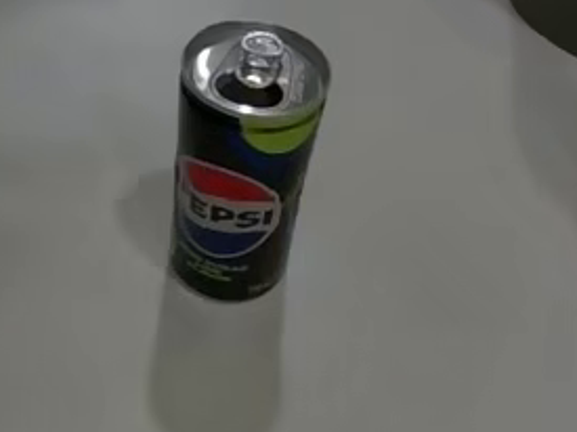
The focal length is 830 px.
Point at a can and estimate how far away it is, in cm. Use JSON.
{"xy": [248, 116], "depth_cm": 26.5}
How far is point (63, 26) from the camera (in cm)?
44.2
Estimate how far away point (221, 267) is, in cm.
32.6
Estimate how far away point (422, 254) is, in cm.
37.7
